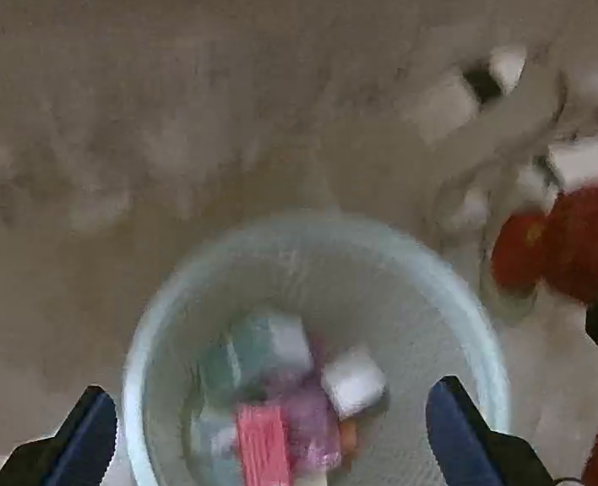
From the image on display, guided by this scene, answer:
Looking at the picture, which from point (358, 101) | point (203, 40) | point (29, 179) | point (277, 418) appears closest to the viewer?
point (203, 40)

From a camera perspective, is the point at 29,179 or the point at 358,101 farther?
the point at 358,101

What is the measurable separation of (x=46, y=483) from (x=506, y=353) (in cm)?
63.4

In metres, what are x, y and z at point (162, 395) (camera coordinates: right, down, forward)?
(-0.084, 0.094, 0.305)

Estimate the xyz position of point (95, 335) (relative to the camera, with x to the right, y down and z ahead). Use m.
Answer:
(-0.209, 0.094, 0.501)

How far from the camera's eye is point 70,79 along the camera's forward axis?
16.3 cm

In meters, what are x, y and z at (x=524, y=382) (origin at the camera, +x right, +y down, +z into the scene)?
(0.295, 0.177, 0.611)

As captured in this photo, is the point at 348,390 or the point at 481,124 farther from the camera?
the point at 481,124

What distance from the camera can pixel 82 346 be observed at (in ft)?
1.615

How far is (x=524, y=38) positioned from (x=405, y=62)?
3.88 inches

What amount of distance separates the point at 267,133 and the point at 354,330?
23.7 centimetres

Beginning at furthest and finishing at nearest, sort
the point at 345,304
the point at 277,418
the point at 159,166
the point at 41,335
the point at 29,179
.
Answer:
the point at 41,335, the point at 345,304, the point at 277,418, the point at 159,166, the point at 29,179

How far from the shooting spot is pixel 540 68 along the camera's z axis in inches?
14.95

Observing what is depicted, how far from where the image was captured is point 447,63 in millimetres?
286

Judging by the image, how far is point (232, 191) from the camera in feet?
1.989

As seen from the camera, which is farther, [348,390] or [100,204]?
[348,390]

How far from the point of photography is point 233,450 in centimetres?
36.3

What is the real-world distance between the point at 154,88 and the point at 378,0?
0.095 meters

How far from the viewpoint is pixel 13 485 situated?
72mm

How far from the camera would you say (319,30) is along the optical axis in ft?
0.651

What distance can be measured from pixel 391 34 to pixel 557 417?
58.3 centimetres

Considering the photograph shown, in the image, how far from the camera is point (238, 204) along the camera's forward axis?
60.1 centimetres

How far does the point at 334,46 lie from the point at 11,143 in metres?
0.141
